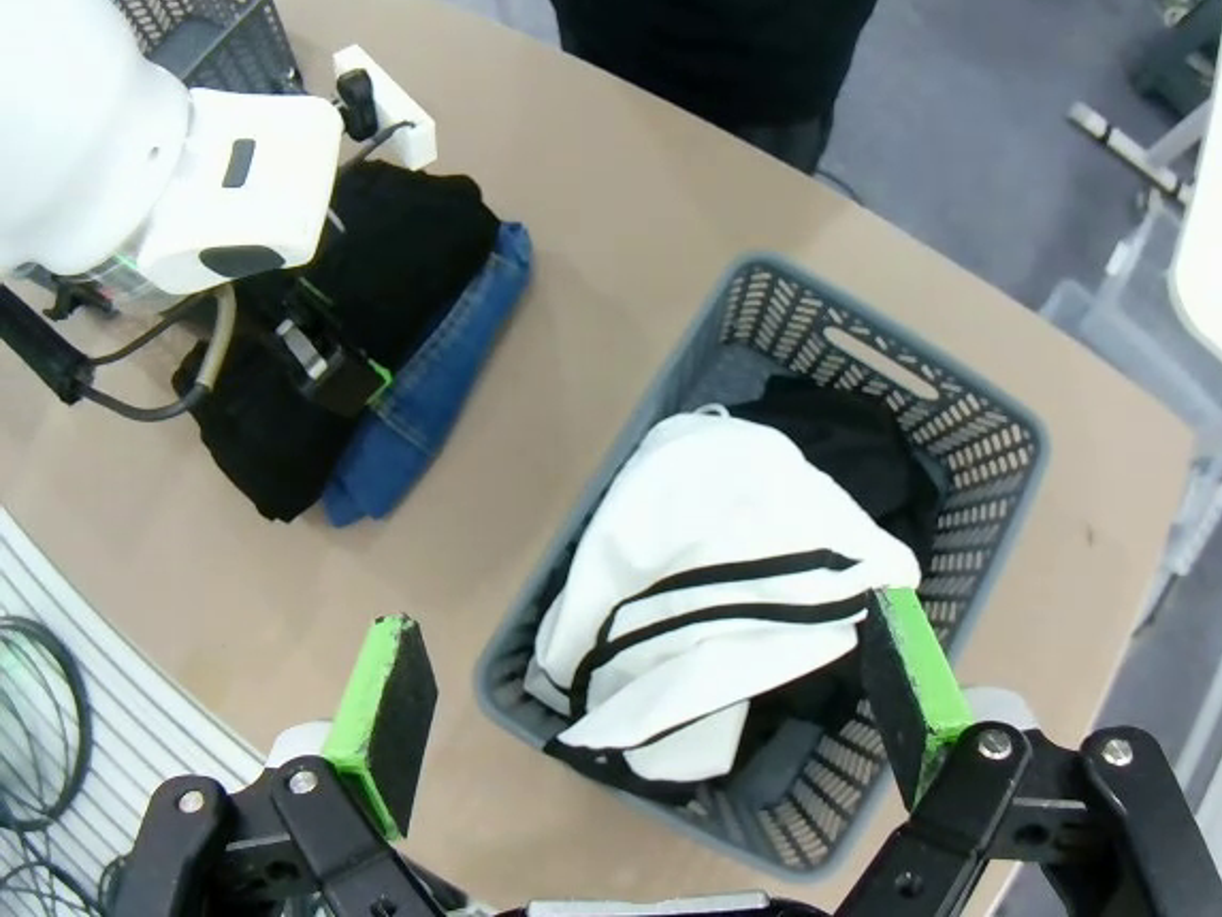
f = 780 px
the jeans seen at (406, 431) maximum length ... 22.8 centimeters
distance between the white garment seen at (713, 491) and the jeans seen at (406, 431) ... 21.1 centimeters
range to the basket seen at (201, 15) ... 59.2 centimeters
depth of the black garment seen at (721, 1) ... 57.7 centimeters
